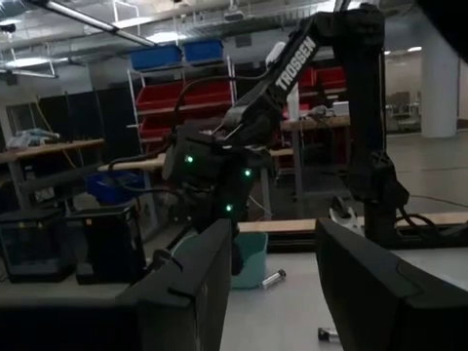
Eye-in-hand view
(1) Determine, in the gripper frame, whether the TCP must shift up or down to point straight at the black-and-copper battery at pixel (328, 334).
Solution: down
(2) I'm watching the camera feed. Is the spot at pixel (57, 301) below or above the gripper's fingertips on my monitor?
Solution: below
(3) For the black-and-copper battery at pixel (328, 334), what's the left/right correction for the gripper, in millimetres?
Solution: right 89mm
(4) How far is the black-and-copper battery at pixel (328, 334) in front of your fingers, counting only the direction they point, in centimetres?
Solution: ~18.5cm
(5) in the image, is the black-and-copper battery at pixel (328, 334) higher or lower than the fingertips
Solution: lower
